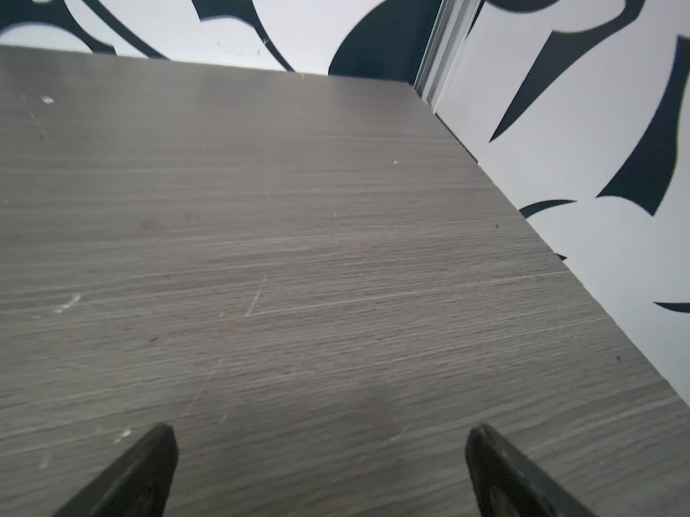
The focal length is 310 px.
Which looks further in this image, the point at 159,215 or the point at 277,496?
the point at 159,215

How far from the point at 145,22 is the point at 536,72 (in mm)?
436

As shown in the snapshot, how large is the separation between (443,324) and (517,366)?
46mm

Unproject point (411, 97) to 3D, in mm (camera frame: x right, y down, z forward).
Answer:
(86, -200, 418)

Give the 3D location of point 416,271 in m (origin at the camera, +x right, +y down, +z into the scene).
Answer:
(0.049, 0.009, 0.216)

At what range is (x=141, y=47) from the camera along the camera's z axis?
35.3 cm

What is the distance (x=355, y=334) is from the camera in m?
0.172

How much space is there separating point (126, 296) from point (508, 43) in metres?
0.446

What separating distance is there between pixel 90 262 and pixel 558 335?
0.289 metres

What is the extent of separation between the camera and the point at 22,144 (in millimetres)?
209

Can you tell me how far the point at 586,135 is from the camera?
298 mm

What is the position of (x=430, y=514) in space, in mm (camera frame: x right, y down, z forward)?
(35, 99, 127)

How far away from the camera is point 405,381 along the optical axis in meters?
0.162

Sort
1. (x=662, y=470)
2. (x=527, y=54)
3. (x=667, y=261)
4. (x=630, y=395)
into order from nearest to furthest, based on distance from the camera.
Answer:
(x=662, y=470)
(x=630, y=395)
(x=667, y=261)
(x=527, y=54)

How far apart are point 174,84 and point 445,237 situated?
308 millimetres

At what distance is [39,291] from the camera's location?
0.479ft

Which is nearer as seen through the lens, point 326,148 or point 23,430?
point 23,430

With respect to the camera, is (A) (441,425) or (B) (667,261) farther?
(B) (667,261)

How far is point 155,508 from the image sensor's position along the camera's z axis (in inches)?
3.09

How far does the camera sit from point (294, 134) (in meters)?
0.299

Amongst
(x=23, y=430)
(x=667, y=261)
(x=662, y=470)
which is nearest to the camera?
(x=23, y=430)

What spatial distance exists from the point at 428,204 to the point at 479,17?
0.293m

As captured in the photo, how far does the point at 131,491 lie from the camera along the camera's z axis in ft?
0.222
